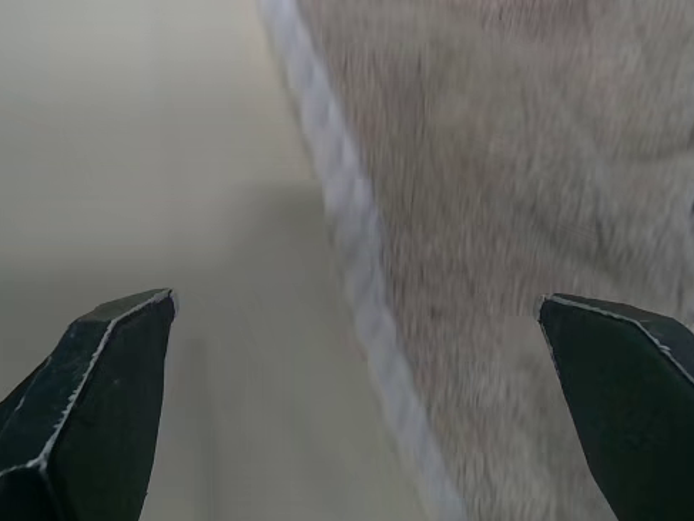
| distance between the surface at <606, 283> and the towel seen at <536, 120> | 40 mm. |
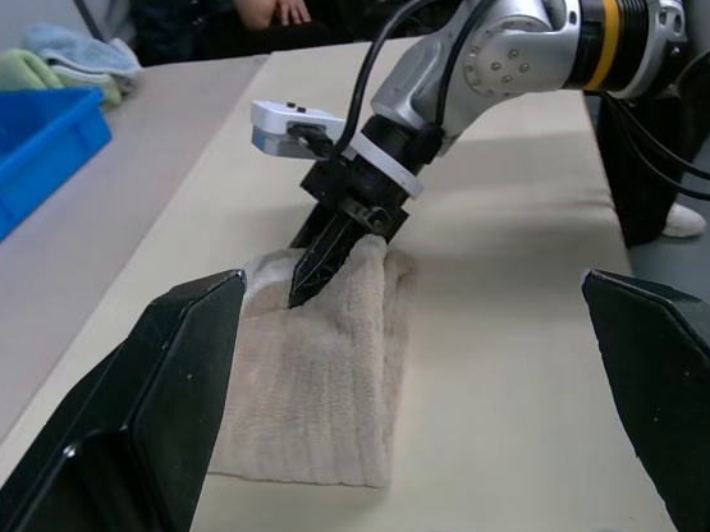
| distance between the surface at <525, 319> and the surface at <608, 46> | 164 mm. |
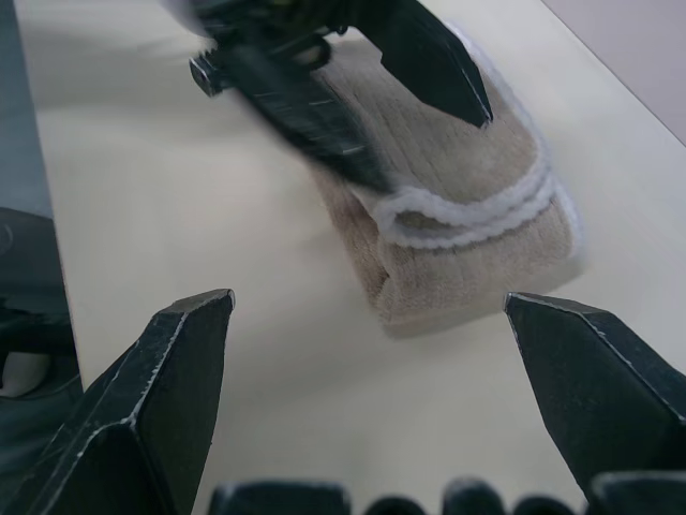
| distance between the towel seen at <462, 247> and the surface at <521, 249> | 31 mm. |
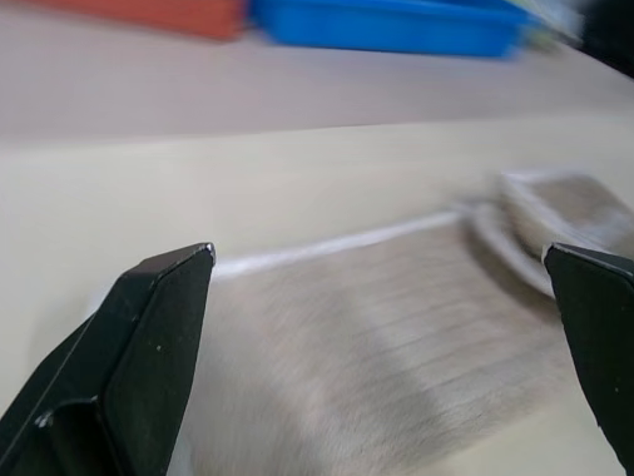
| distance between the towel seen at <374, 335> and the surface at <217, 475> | 84 mm. |
